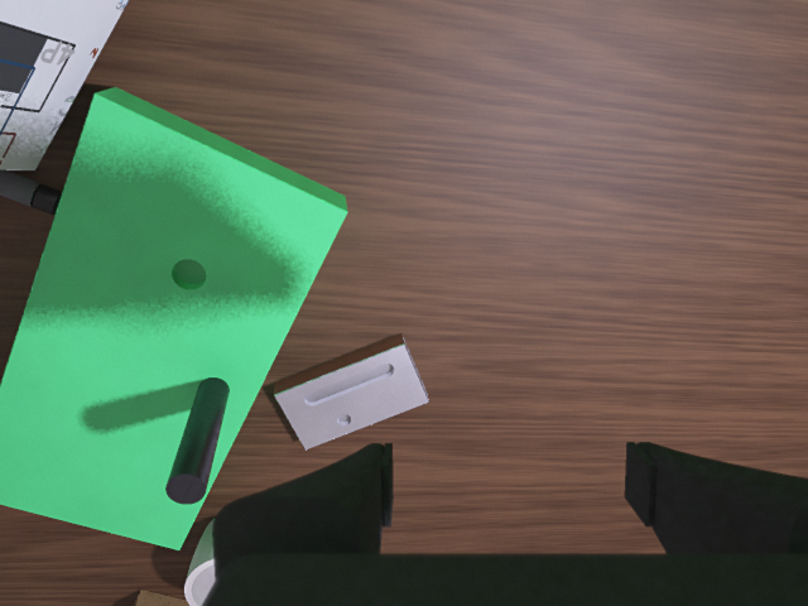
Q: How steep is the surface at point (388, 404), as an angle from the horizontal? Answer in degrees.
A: 0
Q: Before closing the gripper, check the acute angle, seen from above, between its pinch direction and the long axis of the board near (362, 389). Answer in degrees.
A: 19
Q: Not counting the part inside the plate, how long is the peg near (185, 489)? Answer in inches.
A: 2.7
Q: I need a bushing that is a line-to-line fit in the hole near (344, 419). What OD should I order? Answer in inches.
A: 0.3
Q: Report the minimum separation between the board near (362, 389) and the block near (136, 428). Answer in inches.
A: 0.4
